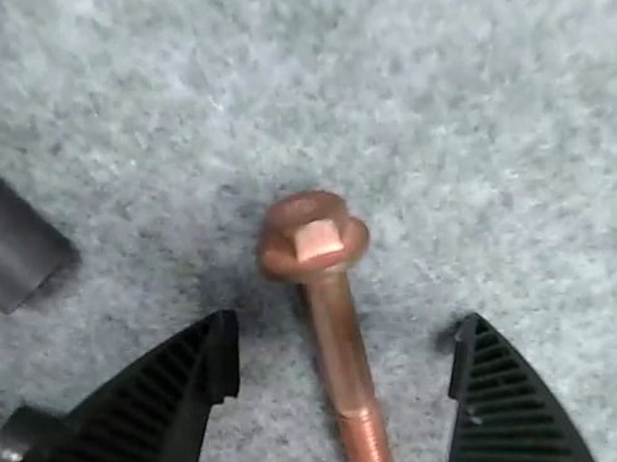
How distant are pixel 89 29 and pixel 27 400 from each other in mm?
84

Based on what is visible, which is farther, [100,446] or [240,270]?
[240,270]

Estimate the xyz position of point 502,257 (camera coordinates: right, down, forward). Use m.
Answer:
(0.036, 0.005, 0.113)

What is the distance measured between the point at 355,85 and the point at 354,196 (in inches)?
0.81

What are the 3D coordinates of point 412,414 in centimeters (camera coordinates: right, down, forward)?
(2.2, 3.9, 12.6)

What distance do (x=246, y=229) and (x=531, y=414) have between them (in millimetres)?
57

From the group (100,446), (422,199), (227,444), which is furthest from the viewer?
(227,444)

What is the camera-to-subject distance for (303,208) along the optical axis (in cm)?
9.8

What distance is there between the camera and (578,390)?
12.3 cm

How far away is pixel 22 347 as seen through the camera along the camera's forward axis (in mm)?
120

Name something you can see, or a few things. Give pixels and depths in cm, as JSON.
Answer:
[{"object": "copper bolt", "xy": [328, 315], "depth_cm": 10.7}]

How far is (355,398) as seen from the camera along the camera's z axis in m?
0.114

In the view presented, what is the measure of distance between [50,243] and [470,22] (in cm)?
8.2

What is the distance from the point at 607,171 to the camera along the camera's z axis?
10.7 cm

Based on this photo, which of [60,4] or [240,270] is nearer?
[60,4]

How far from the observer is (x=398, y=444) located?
0.426 feet

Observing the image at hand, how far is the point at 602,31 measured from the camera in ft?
0.322

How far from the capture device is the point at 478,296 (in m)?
0.116
